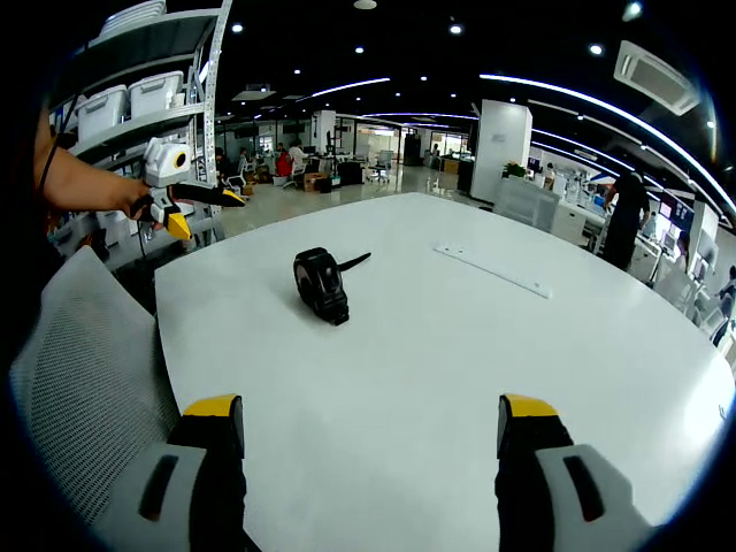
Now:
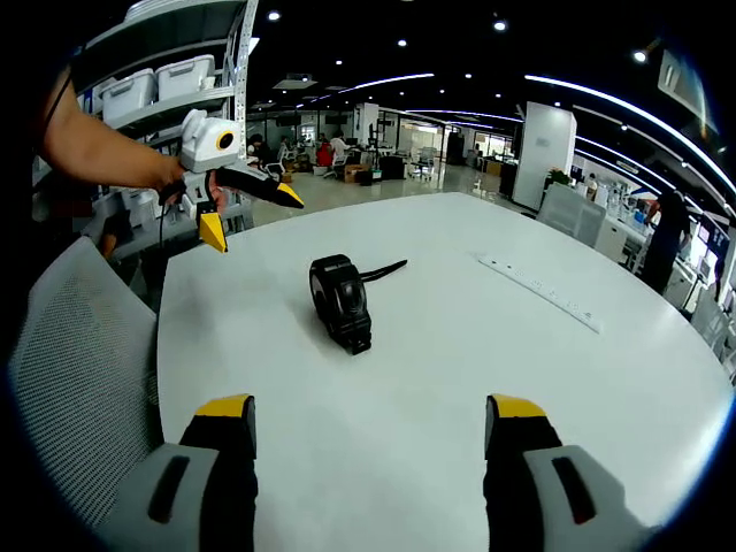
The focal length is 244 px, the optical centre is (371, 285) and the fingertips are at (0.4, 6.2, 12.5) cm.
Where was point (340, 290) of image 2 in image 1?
[322, 273]
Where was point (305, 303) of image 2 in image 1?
[289, 291]
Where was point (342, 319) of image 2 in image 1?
[324, 296]
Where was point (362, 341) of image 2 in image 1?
[342, 313]
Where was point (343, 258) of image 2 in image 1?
[321, 249]
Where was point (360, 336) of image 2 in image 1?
[340, 309]
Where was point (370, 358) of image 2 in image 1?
[350, 326]
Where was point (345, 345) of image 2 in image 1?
[328, 318]
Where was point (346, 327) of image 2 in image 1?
[329, 302]
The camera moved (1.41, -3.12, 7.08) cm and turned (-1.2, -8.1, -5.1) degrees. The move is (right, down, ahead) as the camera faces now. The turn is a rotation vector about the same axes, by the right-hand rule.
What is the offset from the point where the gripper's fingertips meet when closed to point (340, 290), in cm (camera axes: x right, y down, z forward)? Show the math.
In image 1: (322, 273)
Lens distortion: small
Without the rotation = (322, 273) rotated by (1.2, 8.1, 5.1) degrees = (358, 265)
Shift in y = 265 − 290 = -25 px
Pixels from centre = 265 − 285 = -20 px
Depth = (focal length × move down − pixels from centre × move ahead) / shift = (244 × (-3.12) − (-20) × 7.08) / (-25) = (-761.28 − (-141.6)) / (-25) = -619.68 / (-25) = 24.8 cm
Right of the camera = (x − centre x) × depth / focal length = (340 − 371) × 24.8 / 244 = -3.2 cm
Down from the camera = (y − centre y) × depth / focal length = (290 − 285) × 24.8 / 244 = 0.5 cm
Offset = (right, down, depth) − fingertips = (-3.2, 0.5, 24.8) − (0.4, 6.2, 12.5) = (-3.6, -5.7, 12.3) cm
Between the fingers? no
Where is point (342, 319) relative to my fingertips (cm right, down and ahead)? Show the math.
In image 1: (324, 296)
Lens distortion: small
Without the rotation = (324, 296) rotated by (1.2, 8.1, 5.1) degrees = (358, 288)
Shift in y = 288 − 319 = -31 px
Pixels from centre = 288 − 285 = 3 px
Depth = (focal length × move down − pixels from centre × move ahead) / shift = (244 × (-3.12) − 3 × 7.08) / (-31) = (-761.28 − 21.24) / (-31) = -782.52 / (-31) = 25.2 cm
Right of the camera = (x − centre x) × depth / focal length = (342 − 371) × 25.2 / 244 = -3.0 cm
Down from the camera = (y − centre y) × depth / focal length = (319 − 285) × 25.2 / 244 = 3.5 cm
Offset = (right, down, depth) − fingertips = (-3.0, 3.5, 25.2) − (0.4, 6.2, 12.5) = (-3.4, -2.7, 12.7) cm
Between the fingers? no
